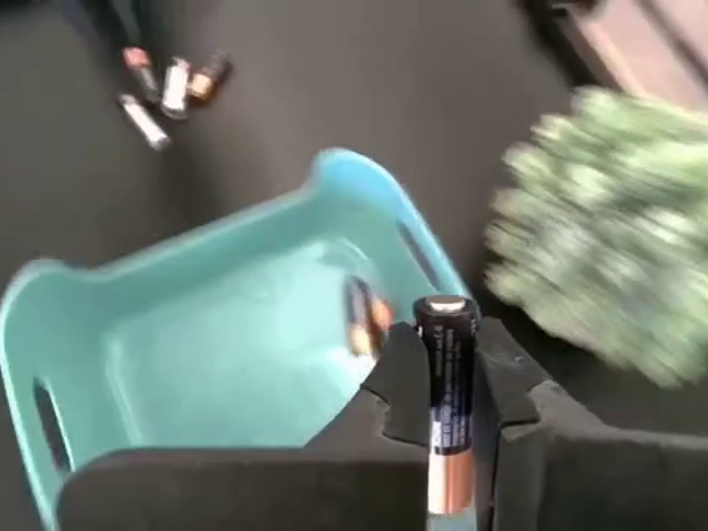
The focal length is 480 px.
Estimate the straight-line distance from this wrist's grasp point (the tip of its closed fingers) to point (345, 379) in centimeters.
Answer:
20.6

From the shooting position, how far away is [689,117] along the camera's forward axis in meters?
0.245

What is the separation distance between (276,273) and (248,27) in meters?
0.239

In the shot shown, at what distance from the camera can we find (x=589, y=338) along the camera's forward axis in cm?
26.5

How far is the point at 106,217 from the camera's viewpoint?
1.132 feet

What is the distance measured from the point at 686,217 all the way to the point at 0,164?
1.422 ft

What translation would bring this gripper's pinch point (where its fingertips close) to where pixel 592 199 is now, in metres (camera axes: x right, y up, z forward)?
(0.100, 0.050, 0.118)

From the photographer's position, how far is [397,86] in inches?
16.11

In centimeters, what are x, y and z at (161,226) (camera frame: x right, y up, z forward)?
(-13.6, 2.8, 34.7)

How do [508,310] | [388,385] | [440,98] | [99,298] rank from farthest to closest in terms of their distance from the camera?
[440,98] > [508,310] > [99,298] > [388,385]

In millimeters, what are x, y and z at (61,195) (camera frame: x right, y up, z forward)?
(-207, 50, 347)

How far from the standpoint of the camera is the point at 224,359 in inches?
12.22

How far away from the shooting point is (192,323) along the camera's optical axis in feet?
1.026

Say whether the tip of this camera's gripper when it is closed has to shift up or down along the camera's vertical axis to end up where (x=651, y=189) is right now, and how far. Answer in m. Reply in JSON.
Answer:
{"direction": "up", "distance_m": 0.053}

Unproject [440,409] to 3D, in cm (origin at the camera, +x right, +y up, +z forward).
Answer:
(1.5, -2.5, 8.4)

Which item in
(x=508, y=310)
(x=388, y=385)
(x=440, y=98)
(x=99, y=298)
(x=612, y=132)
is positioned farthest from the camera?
(x=440, y=98)

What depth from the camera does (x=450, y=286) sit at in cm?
25.0

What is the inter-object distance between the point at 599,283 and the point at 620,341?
3.7 centimetres

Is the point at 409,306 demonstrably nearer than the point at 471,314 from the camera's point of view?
No

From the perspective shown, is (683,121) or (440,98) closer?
(683,121)

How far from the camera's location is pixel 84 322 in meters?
0.270

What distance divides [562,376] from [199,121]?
32.6 cm

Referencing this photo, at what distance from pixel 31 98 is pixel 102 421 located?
0.263 metres

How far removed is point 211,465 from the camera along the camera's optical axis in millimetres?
35

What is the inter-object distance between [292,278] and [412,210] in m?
0.105

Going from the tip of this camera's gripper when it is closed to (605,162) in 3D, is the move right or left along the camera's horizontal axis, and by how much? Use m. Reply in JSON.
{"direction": "right", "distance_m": 0.105}
